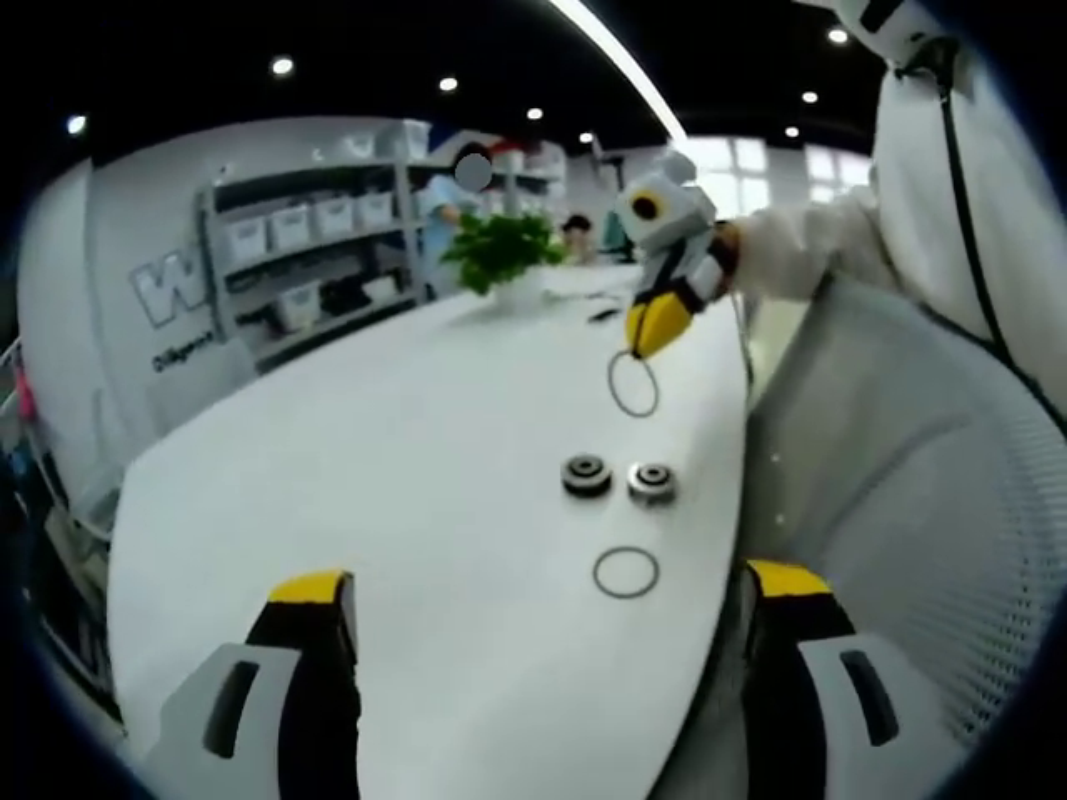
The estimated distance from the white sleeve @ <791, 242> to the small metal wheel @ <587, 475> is 302 mm.
